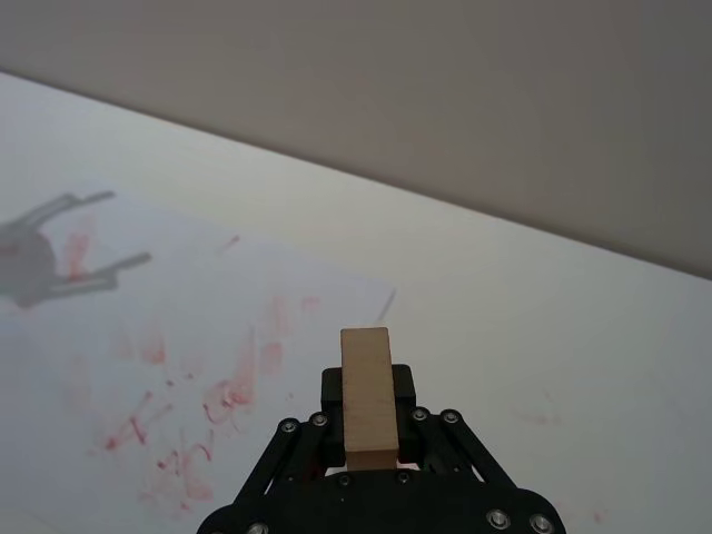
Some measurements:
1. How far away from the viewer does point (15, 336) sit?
Around 0.264 m
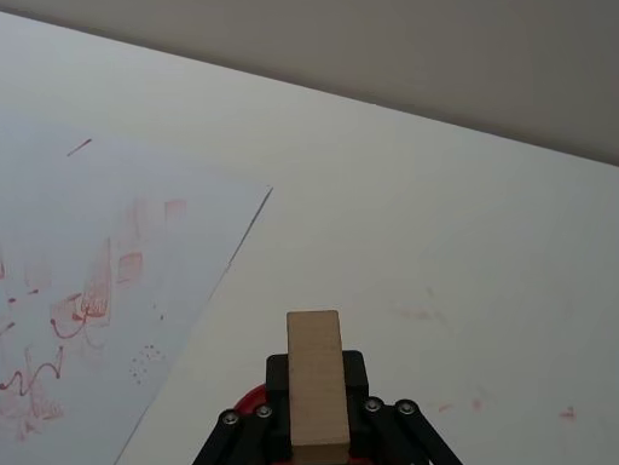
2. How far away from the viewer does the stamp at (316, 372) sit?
Around 0.146 m
